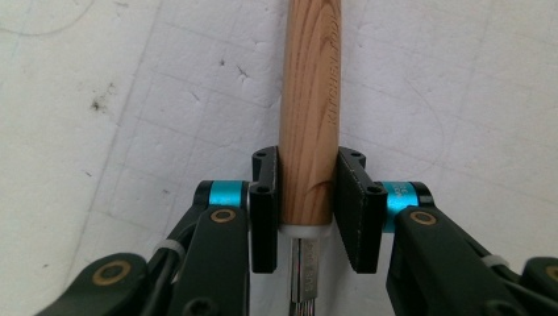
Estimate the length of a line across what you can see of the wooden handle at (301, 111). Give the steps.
True size: about 1.6 cm
Endpoints: (282, 111), (337, 113)
Size in pixels = sqrt((337 - 282)^2 + (113 - 111)^2) = 55 px
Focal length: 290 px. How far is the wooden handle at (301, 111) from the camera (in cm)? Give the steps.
Distance = focal length * true size / size in pixels = 290 * 1.6 / 55 = 8.4 cm
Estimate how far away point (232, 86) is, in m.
0.11
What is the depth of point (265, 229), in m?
0.07
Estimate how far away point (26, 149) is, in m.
0.11
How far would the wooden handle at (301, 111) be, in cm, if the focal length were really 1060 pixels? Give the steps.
Distance = focal length * true size / size in pixels = 1060 * 1.6 / 55 = 30.8 cm
